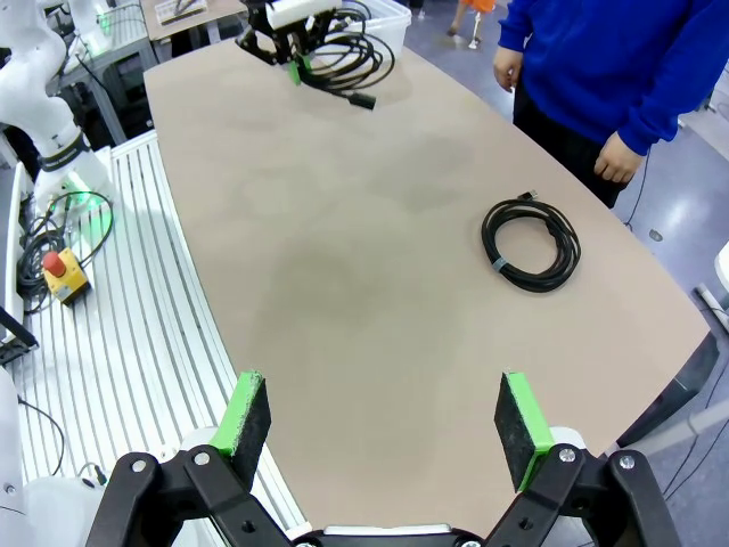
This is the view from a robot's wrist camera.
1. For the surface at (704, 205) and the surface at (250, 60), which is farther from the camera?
The surface at (704, 205) sits farther back.
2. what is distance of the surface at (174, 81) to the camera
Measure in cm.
It's 82.5 cm away.
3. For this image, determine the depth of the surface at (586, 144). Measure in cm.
The surface at (586, 144) sits about 81.3 cm away.
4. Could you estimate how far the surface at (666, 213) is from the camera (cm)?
Around 179.3 cm.
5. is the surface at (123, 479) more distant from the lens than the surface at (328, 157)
No.
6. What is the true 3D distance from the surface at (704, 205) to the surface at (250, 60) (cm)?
Around 251.6 cm.
